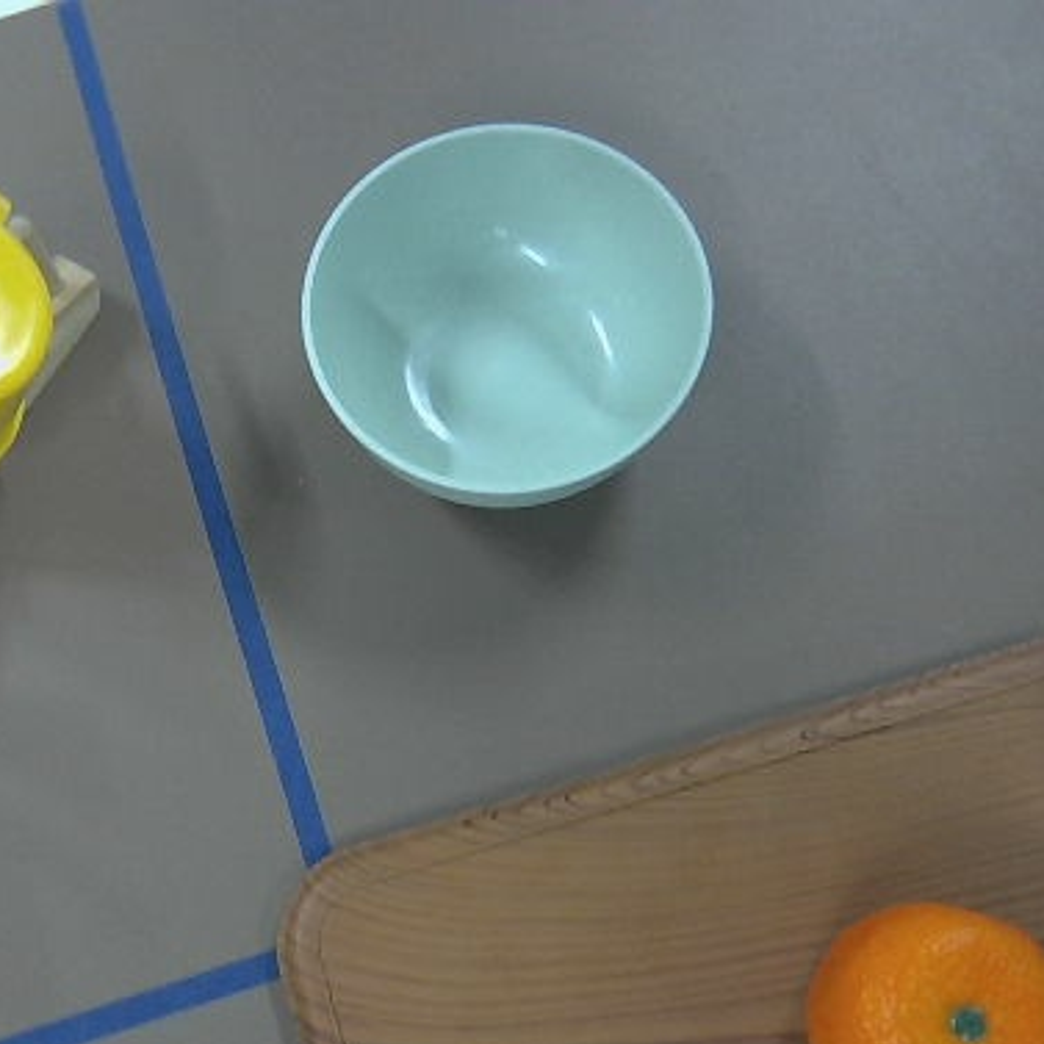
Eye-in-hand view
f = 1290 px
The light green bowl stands 5.3 cm high.
